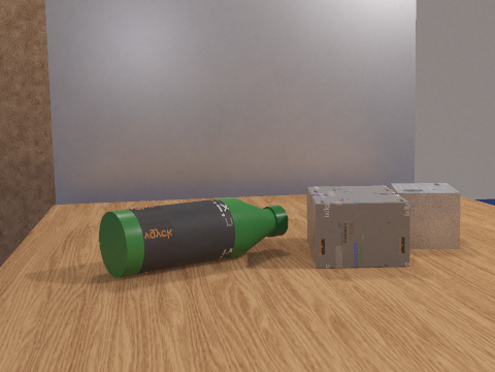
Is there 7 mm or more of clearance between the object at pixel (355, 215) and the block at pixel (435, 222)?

no

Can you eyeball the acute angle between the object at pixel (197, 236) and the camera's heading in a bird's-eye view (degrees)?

55

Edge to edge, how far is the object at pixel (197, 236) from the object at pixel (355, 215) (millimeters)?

21

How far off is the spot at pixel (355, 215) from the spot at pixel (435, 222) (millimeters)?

115

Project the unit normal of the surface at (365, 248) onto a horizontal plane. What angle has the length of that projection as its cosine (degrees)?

0

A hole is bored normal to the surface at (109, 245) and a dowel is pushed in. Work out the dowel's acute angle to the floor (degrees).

0

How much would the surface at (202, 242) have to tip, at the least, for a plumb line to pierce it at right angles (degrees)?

82

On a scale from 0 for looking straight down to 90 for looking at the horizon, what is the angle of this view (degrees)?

83

